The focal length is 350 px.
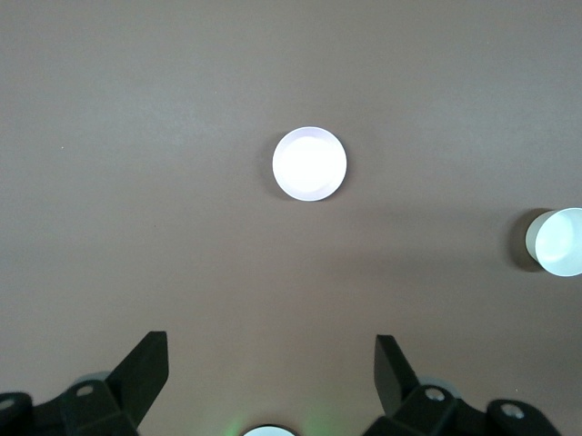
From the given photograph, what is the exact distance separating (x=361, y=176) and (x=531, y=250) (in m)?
0.32

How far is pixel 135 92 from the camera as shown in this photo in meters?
0.59

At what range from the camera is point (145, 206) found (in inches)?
24.66

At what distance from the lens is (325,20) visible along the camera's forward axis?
573 millimetres

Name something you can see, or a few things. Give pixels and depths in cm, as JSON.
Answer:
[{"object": "pink bowl", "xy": [309, 163], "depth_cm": 60.5}, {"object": "white bowl", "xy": [559, 242], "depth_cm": 61.1}]

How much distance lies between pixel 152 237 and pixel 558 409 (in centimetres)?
84.5

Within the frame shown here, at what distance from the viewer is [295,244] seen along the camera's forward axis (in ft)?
2.09

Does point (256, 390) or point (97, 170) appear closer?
point (97, 170)

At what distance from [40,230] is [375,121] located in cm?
62.8

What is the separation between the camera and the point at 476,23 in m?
0.57

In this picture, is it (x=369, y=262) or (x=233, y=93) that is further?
(x=369, y=262)

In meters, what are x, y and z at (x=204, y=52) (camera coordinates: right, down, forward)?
(-0.149, -0.282, 0.582)

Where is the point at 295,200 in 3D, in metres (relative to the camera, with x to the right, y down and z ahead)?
(0.002, -0.038, 0.625)

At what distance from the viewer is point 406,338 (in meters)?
0.67

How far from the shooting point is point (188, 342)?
67.0cm

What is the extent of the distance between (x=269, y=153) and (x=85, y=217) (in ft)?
1.16

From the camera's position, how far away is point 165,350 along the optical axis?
5.89 inches
